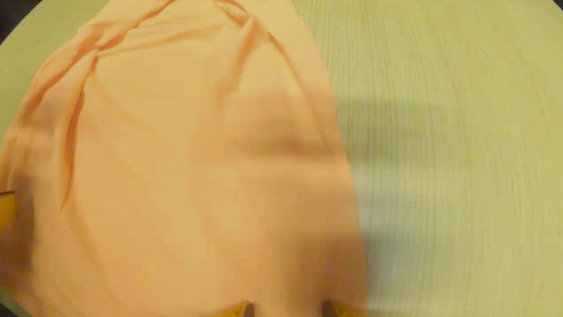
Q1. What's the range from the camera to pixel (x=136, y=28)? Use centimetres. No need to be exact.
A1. About 22 centimetres.

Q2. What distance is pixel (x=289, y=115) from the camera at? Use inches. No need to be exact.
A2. About 6 inches.

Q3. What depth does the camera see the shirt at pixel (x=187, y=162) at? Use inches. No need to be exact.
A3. About 6 inches.

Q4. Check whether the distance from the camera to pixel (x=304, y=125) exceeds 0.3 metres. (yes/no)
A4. No.

